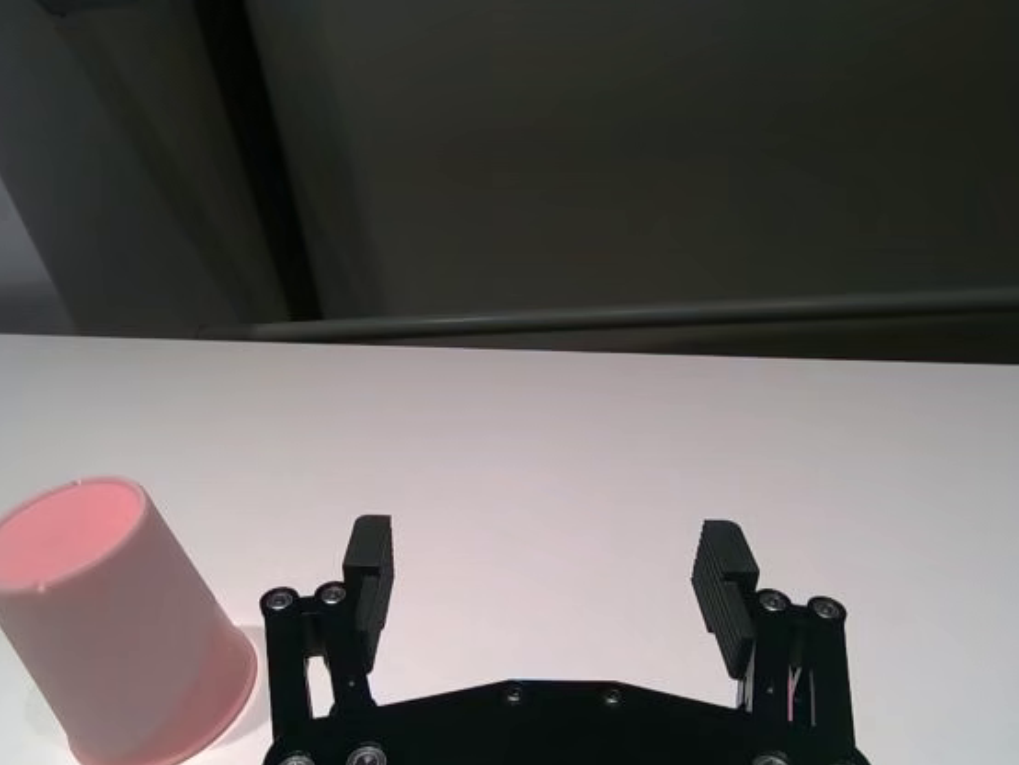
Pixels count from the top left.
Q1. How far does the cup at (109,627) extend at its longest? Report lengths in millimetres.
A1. 99

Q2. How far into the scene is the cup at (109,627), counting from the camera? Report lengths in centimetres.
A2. 20.9

